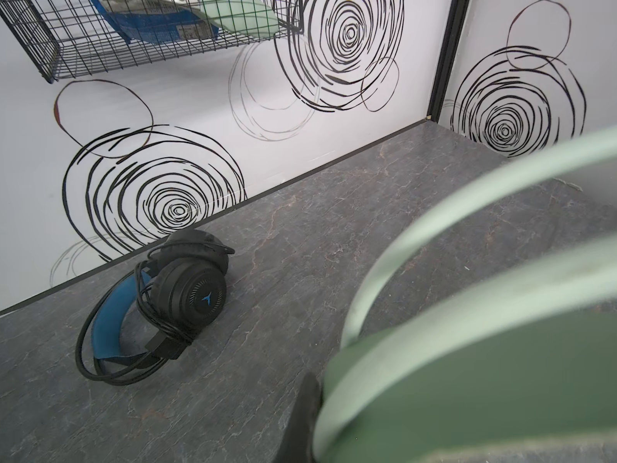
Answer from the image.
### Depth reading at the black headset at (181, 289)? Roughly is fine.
35cm

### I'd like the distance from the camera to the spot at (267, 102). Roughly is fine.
55cm

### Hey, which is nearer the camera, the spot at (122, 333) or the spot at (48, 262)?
The spot at (122, 333)

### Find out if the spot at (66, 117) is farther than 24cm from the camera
Yes

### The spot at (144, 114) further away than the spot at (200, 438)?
Yes

